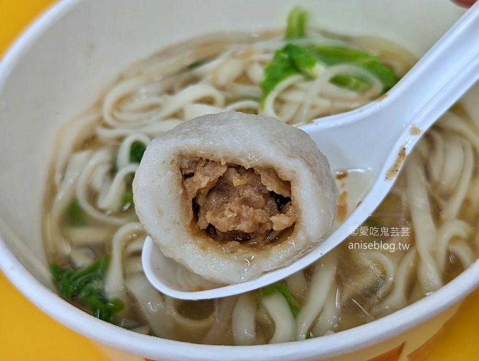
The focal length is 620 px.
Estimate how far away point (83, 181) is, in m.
0.169
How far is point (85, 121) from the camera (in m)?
0.180
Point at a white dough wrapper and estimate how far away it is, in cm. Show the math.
Pixel: (246, 153)
Edges: (134, 198), (334, 186)
Apparent span = sqrt((334 - 134)**2 + (198 - 186)**2) = 200 px
True span ~ 4.0 cm
Depth = focal length * true span / apparent span = 620 * 4.0 / 200 = 12.4 cm
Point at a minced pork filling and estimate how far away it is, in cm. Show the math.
Pixel: (237, 201)
Edges: (184, 179), (294, 223)
Apparent span = sqrt((294 - 184)**2 + (223 - 179)**2) = 118 px
True span ~ 2.4 cm
Depth = focal length * true span / apparent span = 620 * 2.4 / 118 = 12.6 cm
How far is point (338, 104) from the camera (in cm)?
18.0
